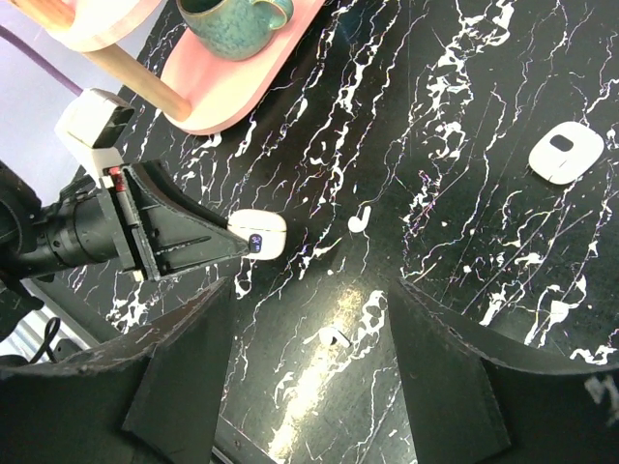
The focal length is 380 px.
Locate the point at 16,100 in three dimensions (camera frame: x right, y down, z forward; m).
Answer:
(-0.432, -0.198, 0.546)

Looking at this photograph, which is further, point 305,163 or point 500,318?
point 305,163

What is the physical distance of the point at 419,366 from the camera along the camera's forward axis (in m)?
0.103

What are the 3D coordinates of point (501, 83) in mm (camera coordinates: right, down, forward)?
(191, -155, 382)

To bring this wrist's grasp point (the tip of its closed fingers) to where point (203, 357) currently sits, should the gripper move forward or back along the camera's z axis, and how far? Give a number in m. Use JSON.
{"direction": "back", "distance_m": 0.042}

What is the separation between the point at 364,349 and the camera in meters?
0.373

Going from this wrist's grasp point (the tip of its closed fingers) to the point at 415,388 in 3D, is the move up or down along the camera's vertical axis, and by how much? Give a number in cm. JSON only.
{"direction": "down", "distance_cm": 2.4}

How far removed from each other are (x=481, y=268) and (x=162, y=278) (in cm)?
28.4

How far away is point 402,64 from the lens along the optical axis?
430mm

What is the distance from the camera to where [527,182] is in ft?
1.152

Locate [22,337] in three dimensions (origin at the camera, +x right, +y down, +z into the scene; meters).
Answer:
(-0.433, 0.152, 0.559)

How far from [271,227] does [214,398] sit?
0.232 meters

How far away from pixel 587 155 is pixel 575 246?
3.10 inches

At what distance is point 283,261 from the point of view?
429 mm

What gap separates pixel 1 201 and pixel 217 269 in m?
0.229

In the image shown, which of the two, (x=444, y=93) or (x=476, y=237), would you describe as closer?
(x=476, y=237)

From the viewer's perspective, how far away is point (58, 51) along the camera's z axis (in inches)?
22.11

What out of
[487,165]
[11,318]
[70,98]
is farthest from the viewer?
[70,98]

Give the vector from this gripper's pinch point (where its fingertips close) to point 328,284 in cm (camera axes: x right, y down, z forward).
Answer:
(1.8, 3.2, 25.4)

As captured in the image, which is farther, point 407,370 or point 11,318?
point 11,318

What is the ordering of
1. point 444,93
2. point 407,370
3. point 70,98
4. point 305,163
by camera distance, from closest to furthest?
point 407,370, point 444,93, point 305,163, point 70,98

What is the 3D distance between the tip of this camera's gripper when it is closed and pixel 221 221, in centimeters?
22.5

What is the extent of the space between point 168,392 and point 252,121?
1.489 feet

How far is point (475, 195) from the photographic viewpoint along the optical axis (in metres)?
0.366

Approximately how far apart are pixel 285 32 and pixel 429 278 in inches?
13.56

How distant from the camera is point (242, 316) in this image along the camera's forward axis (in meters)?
0.433

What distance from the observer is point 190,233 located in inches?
12.63
